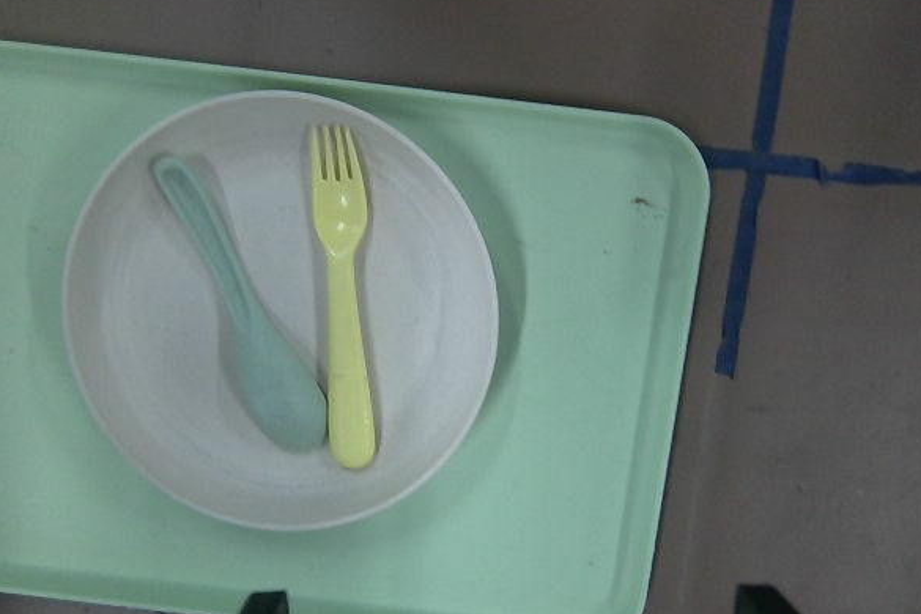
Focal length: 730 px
> Should a person facing the camera turn right to look at the spoon near [281, 392]?
yes
> To centre the spoon near [281, 392] in the shot, which way should the camera pan, left or right?
left
